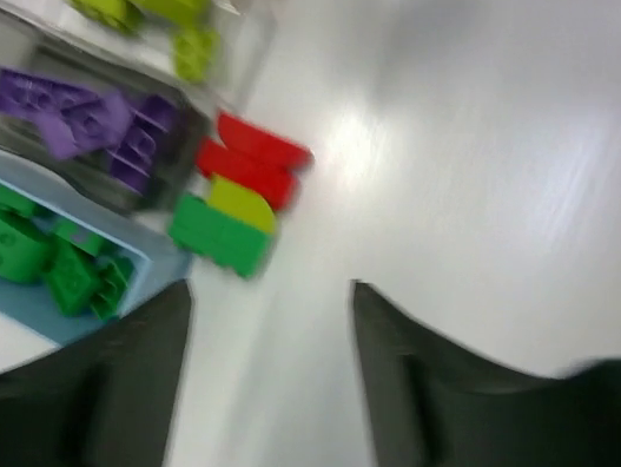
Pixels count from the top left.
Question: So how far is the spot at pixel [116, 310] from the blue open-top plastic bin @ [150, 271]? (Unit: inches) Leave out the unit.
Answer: 2.9

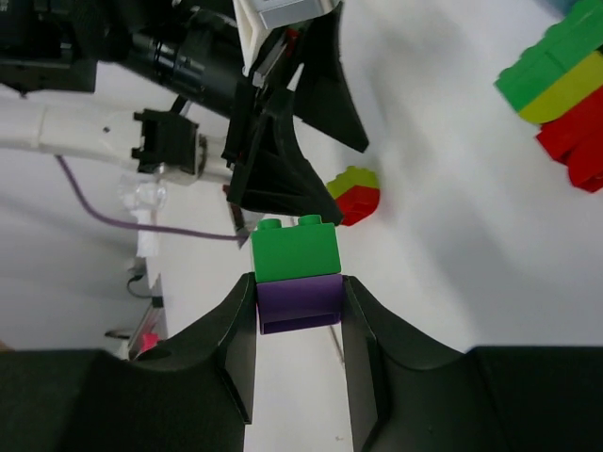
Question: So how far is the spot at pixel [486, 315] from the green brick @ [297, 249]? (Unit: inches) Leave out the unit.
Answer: 7.5

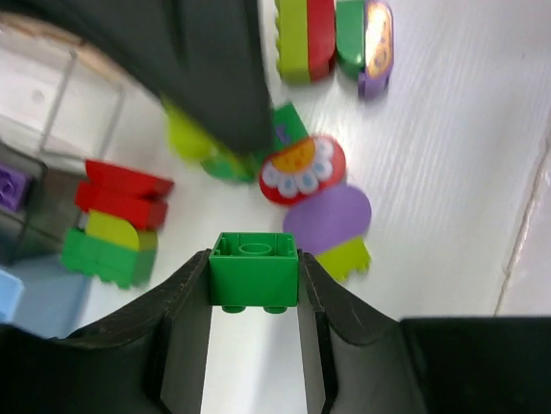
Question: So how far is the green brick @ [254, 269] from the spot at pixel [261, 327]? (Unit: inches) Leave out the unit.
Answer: 7.0

